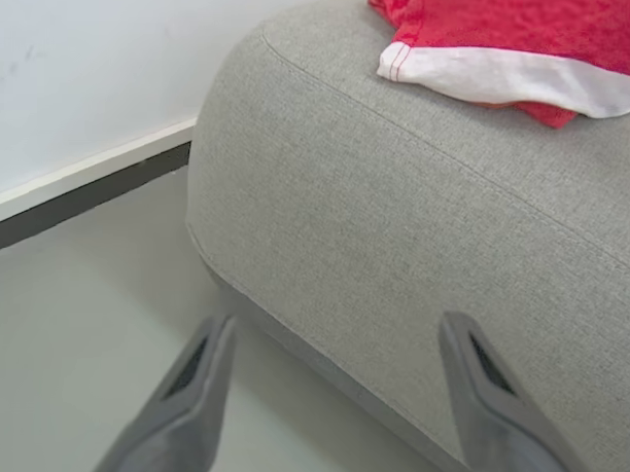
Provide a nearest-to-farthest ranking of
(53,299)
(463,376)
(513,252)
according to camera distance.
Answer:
(463,376), (513,252), (53,299)

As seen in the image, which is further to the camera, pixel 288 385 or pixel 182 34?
pixel 182 34

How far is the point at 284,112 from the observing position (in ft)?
1.25

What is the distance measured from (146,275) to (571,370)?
1.558 ft

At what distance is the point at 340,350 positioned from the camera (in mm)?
432

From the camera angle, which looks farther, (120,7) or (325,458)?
(120,7)

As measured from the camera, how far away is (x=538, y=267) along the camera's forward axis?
0.31 meters

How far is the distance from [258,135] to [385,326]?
0.18 meters

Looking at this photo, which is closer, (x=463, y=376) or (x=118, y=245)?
(x=463, y=376)

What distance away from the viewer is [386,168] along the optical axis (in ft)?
1.15

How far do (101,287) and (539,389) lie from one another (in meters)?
0.47

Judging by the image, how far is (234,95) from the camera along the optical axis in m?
0.41

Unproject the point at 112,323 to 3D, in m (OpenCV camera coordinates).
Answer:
(-0.222, 0.096, 0.547)

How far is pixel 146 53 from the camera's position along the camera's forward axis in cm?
61.5

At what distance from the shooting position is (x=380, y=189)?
1.156ft

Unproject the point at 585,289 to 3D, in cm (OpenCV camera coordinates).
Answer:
(16.7, 3.3, 30.4)

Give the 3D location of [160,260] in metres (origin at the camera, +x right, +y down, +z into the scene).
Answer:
(-0.193, 0.032, 0.630)

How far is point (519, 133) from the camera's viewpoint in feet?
1.12

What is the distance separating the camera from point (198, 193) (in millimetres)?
463

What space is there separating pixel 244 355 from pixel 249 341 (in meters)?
0.02

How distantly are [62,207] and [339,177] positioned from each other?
417 millimetres

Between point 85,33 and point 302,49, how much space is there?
0.918ft

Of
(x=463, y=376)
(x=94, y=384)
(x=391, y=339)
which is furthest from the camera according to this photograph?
(x=94, y=384)
